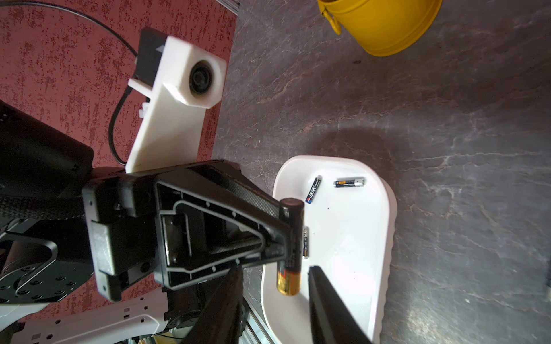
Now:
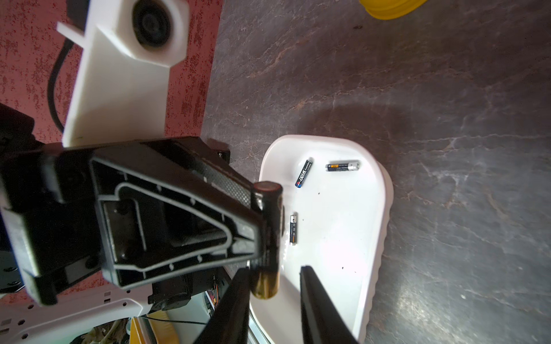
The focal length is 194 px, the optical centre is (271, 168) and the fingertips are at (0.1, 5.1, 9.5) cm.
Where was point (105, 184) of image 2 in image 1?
[164, 202]
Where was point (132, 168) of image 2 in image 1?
[187, 189]
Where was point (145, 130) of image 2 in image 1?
[184, 156]
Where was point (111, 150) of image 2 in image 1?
[171, 175]
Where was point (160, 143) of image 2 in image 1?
[200, 168]
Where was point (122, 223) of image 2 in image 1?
[175, 233]
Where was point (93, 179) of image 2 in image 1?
[156, 197]
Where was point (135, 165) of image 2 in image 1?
[189, 186]
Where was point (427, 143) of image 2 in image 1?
[424, 161]
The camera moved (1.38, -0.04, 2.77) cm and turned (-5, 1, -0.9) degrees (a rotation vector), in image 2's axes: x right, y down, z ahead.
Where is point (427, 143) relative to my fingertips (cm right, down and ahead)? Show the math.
In image 1: (424, 161)
Lens distortion: small
Without the rotation = (424, 161) rotated by (5, -1, 0.9) degrees = (420, 147)
Parallax in x = 420 - 427 = -7 px, too small to triangulate
Depth by eye ~ 19.1 cm
Right of the camera ~ 15.4 cm
Down from the camera ~ -2.3 cm
Offset = (right, down, depth) - fingertips = (15.4, -2.3, 19.1) - (0.1, 5.1, 9.5) = (15.3, -7.4, 9.6) cm
Between the fingers? no
